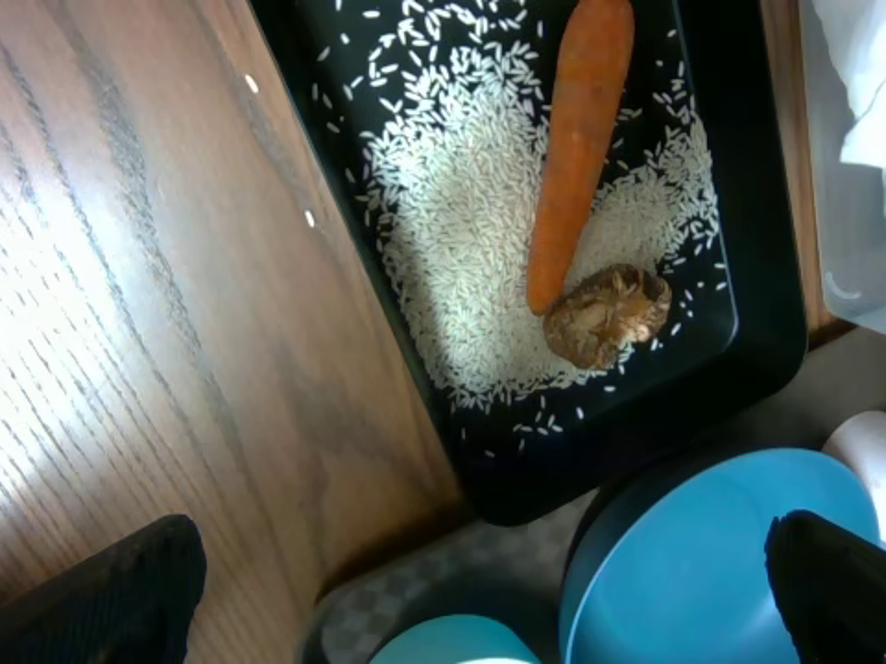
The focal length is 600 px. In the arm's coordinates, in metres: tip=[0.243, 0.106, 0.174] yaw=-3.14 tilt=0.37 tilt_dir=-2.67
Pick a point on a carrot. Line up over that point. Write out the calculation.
Carrot: at (600, 30)
Going straight down, the gripper lands at: (348, 294)
Error right in the picture: about 0.099 m
Error up in the picture: about 0.107 m
Picture right, in the arm's axes = (cos(yaw), sin(yaw)) = (cos(-3.14), sin(-3.14)) = (-1.000, -0.002)
Picture up, in the arm's axes = (-sin(yaw), cos(yaw)) = (0.002, -1.000)
Move = error right * picture right + error up * picture up = 0.099 * (-1.000, -0.002) + 0.107 * (0.002, -1.000) = (-0.099, -0.107) m
New position = tip + move = (0.243, 0.106) + (-0.099, -0.107) = (0.144, -0.001) m
Distance to move = sqrt((-0.099)^2 + (-0.107)^2) = 0.146 m
Lined up before the move (within 0.02 m)? 0.146 >= 0.02, so no
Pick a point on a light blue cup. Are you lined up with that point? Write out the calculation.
Light blue cup: at (436, 635)
Going straight down, the gripper lands at: (348, 294)
Error right in the picture: about 0.031 m
Error up in the picture: about -0.174 m
Picture right, in the arm's axes = (cos(yaw), sin(yaw)) = (cos(-3.14), sin(-3.14)) = (-1.000, -0.002)
Picture up, in the arm's axes = (-sin(yaw), cos(yaw)) = (0.002, -1.000)
Move = error right * picture right + error up * picture up = 0.031 * (-1.000, -0.002) + (-0.174) * (0.002, -1.000) = (-0.031, 0.174) m
New position = tip + move = (0.243, 0.106) + (-0.031, 0.174) = (0.212, 0.280) m
Distance to move = sqrt((-0.031)^2 + 0.174^2) = 0.177 m
Lined up (within 0.02 m)? 0.177 >= 0.02, so no
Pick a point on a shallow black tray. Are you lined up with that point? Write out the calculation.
Shallow black tray: at (694, 380)
Going straight down, the gripper lands at: (348, 294)
Error right in the picture: about 0.180 m
Error up in the picture: about -0.058 m
Picture right, in the arm's axes = (cos(yaw), sin(yaw)) = (cos(-3.14), sin(-3.14)) = (-1.000, -0.002)
Picture up, in the arm's axes = (-sin(yaw), cos(yaw)) = (0.002, -1.000)
Move = error right * picture right + error up * picture up = 0.180 * (-1.000, -0.002) + (-0.058) * (0.002, -1.000) = (-0.180, 0.058) m
New position = tip + move = (0.243, 0.106) + (-0.180, 0.058) = (0.063, 0.164) m
Distance to move = sqrt((-0.180)^2 + 0.058^2) = 0.189 m
Lined up (within 0.02 m)? 0.189 >= 0.02, so no
